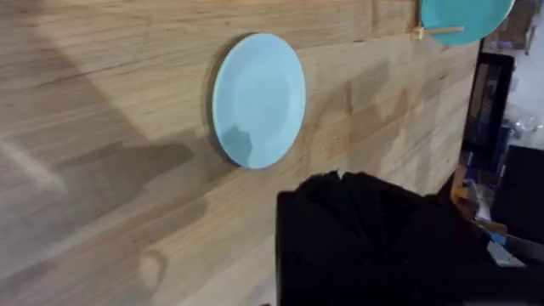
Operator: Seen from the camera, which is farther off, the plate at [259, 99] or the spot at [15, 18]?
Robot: the plate at [259, 99]
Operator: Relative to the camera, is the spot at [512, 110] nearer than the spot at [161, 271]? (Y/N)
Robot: N
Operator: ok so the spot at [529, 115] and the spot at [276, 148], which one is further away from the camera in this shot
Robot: the spot at [529, 115]
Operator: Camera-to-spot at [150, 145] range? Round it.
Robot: 0.21m
